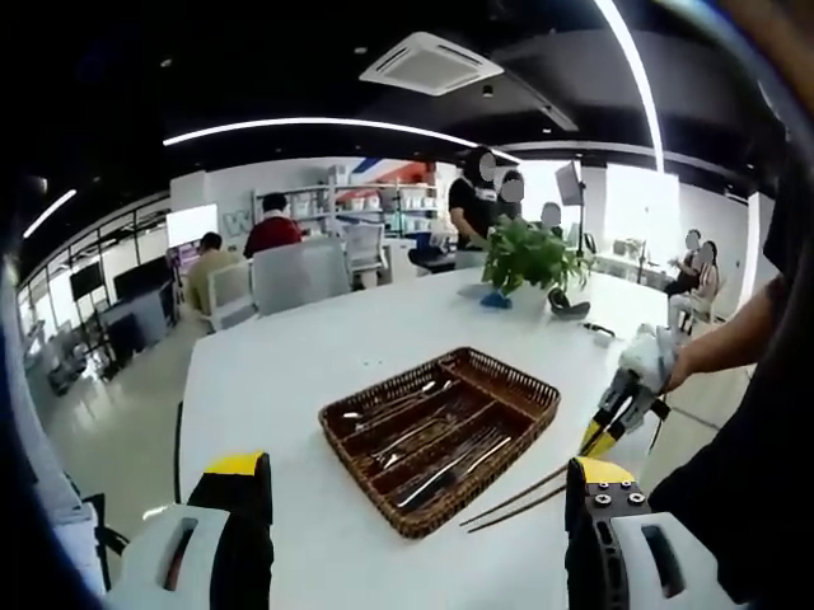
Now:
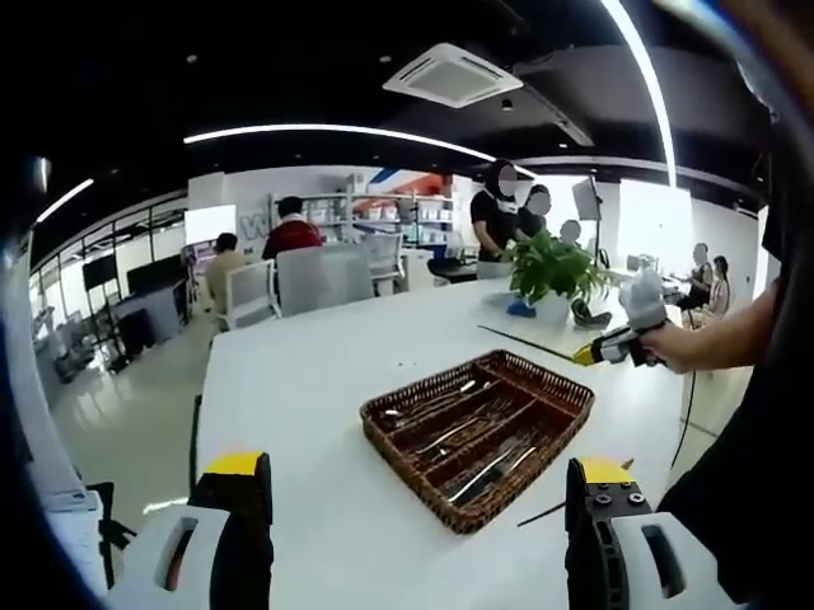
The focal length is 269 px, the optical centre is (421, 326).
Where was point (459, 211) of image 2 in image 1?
[443, 198]
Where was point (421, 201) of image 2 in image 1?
[404, 189]
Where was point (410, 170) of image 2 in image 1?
[392, 159]
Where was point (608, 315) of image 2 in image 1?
[587, 305]
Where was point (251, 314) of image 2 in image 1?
[235, 313]
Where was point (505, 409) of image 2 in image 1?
[465, 411]
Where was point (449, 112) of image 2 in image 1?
[428, 100]
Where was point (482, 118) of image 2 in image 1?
[463, 105]
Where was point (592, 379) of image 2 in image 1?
[559, 377]
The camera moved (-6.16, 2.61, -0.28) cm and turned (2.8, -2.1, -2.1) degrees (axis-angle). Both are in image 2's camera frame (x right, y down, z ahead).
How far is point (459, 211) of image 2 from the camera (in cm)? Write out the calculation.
In image 1: (443, 198)
Lens distortion: too large to triangulate
Depth ≈ 510.4 cm
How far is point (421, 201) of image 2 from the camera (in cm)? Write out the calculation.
In image 1: (404, 189)
Lens distortion: too large to triangulate
Depth ≈ 468.8 cm
